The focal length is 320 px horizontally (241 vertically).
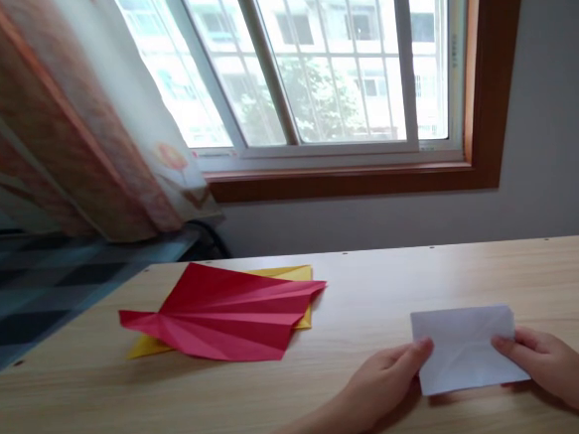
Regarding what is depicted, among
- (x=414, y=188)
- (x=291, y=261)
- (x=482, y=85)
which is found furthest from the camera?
(x=414, y=188)

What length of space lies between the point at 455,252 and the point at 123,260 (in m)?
0.866

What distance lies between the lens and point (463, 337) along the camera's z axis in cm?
26.1

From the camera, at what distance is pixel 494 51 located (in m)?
0.843

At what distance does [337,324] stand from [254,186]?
2.744ft

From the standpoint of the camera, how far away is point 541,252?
477 millimetres

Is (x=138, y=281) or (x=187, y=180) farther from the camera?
(x=187, y=180)

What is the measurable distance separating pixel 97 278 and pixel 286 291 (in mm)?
594

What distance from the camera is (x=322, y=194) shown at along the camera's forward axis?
120.0 cm

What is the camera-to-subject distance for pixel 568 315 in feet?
0.960

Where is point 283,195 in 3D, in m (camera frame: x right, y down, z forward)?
(-0.014, -0.092, 1.213)

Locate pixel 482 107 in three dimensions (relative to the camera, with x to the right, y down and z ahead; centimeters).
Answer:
(53.8, -45.2, 90.8)

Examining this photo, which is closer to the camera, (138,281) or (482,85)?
(138,281)

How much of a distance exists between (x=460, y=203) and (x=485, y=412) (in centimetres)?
100.5

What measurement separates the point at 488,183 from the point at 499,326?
942 mm

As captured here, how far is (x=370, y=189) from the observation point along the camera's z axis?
1.156 meters

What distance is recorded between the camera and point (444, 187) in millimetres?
1076

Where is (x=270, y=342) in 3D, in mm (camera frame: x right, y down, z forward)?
(-31, 207, 422)

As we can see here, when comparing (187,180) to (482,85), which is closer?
(482,85)

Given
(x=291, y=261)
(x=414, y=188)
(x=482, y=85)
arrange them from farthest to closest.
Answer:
1. (x=414, y=188)
2. (x=482, y=85)
3. (x=291, y=261)

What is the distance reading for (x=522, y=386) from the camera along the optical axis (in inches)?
9.00

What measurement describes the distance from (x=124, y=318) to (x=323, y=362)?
0.241m

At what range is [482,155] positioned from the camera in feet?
3.187
